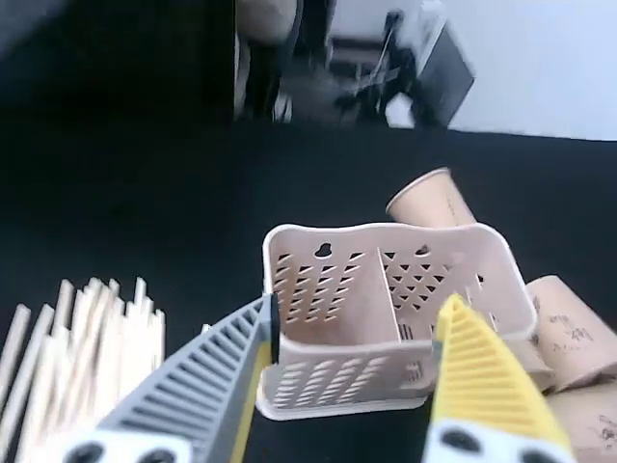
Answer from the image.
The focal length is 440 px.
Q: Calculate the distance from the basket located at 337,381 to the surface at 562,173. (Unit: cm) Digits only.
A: 44.0
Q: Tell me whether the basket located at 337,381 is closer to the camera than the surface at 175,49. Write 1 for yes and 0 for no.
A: 1
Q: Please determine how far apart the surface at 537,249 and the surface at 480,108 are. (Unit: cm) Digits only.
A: 75.9
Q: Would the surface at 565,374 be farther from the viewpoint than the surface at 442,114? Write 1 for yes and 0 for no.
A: 0
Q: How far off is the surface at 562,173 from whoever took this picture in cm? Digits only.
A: 55.2
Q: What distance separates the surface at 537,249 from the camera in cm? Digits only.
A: 47.6
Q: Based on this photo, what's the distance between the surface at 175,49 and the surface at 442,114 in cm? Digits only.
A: 93.8
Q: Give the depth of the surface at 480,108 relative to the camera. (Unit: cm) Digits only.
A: 112.8
